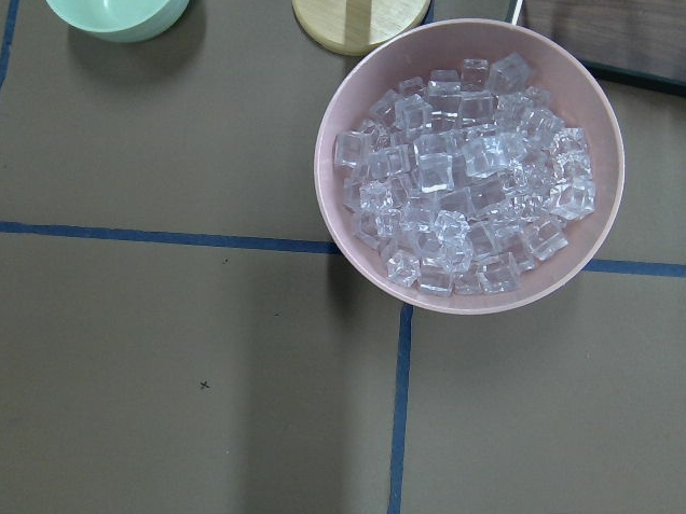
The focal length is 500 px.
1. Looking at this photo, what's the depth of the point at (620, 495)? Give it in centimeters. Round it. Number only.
39
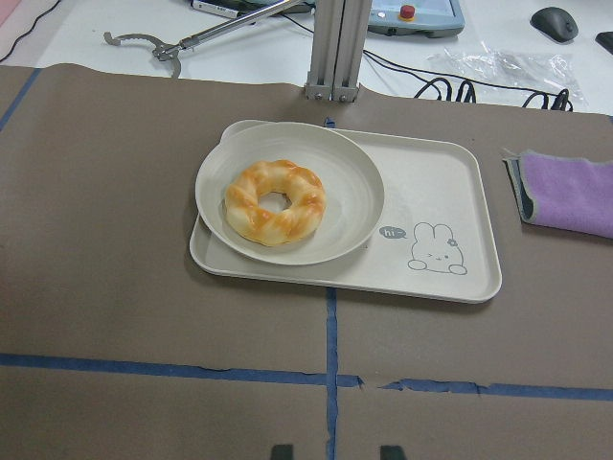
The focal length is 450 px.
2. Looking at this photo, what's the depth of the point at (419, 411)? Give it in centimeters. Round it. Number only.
37
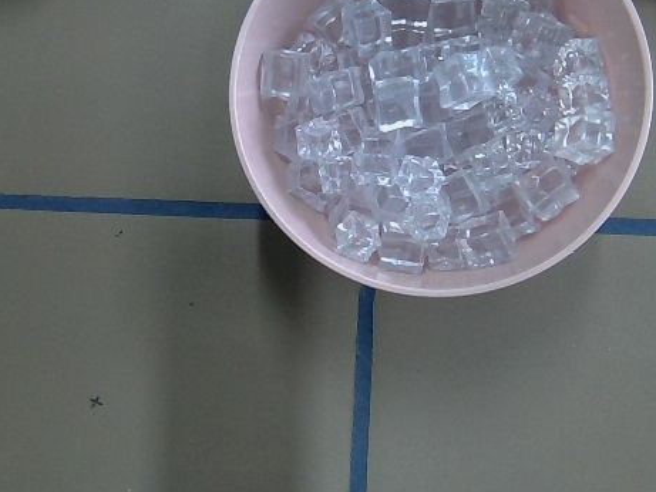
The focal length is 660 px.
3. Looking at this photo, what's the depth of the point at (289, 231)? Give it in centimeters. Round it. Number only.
32
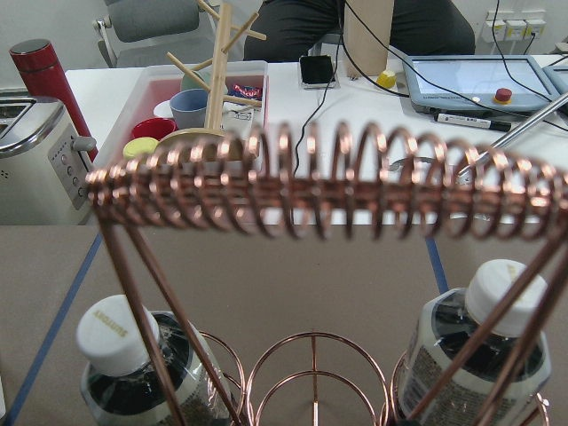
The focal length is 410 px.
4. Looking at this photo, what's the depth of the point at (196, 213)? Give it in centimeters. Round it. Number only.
8
